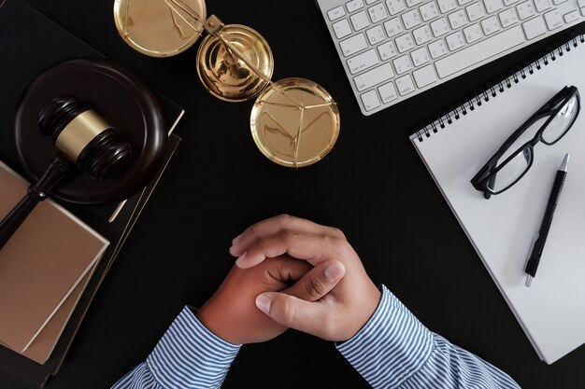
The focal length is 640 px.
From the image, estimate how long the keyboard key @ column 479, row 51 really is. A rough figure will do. 92 mm
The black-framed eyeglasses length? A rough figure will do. 138 mm
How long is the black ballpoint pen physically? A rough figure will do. 138 mm
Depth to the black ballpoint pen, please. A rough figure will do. 641 mm
